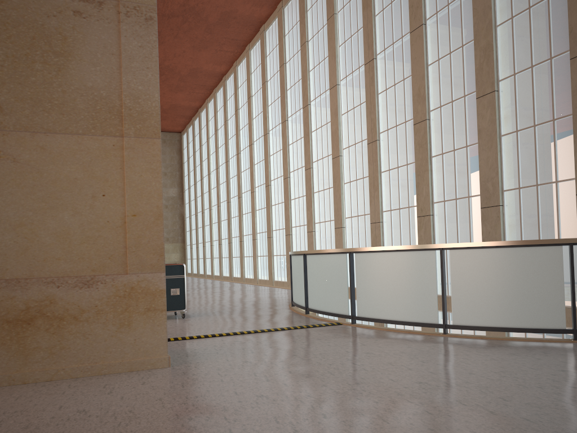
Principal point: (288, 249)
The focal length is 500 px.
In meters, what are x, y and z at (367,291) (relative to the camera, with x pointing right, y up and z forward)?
(1.74, -0.94, 11.07)

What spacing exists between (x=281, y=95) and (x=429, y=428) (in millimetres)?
28812

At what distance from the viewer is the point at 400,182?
65.8 ft

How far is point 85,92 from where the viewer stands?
7.34 metres

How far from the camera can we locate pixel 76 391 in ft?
21.0

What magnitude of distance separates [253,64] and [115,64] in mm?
30495

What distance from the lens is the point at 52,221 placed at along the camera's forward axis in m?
7.13

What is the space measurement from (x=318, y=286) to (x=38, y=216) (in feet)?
24.2

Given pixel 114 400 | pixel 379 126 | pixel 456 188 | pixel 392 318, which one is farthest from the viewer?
pixel 379 126

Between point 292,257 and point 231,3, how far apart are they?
72.3 feet

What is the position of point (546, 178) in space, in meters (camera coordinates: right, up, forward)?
(7.13, 1.96, 13.78)

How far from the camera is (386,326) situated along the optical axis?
2119 centimetres

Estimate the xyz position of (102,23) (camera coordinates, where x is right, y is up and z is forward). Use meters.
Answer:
(-2.79, 3.37, 7.46)

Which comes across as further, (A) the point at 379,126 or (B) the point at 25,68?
(A) the point at 379,126

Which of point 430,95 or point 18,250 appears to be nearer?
point 18,250

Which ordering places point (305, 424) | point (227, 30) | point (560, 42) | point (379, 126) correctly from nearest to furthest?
point (305, 424) → point (560, 42) → point (379, 126) → point (227, 30)

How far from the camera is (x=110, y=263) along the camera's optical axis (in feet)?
24.3

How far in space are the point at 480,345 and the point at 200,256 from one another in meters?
47.4

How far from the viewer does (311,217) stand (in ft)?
90.4

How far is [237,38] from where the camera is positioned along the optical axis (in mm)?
35643

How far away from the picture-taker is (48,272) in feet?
23.3

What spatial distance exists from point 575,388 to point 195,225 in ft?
173

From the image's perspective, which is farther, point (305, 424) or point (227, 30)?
point (227, 30)
